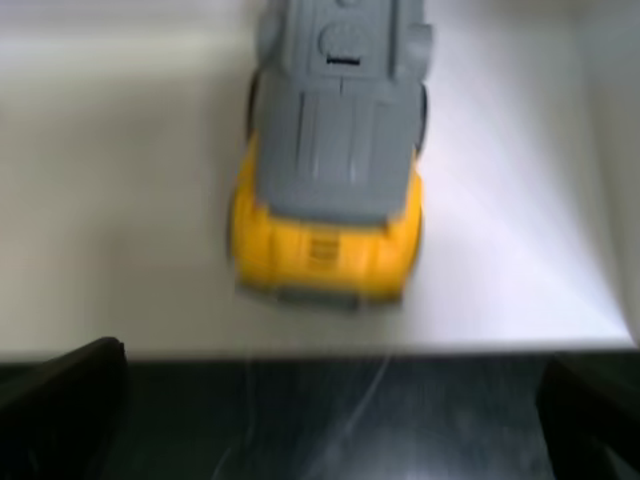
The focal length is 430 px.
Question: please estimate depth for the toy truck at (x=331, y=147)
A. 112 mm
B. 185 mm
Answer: A

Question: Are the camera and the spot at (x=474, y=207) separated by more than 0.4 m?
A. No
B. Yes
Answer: A

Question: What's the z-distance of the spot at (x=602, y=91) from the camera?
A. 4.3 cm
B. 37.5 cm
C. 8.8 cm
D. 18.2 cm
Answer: D

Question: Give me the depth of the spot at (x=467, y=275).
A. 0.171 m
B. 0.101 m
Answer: A

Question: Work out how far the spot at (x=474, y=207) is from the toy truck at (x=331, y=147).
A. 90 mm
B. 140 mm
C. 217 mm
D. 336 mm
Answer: A

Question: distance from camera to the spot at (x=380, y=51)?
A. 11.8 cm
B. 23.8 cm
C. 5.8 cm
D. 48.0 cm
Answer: A

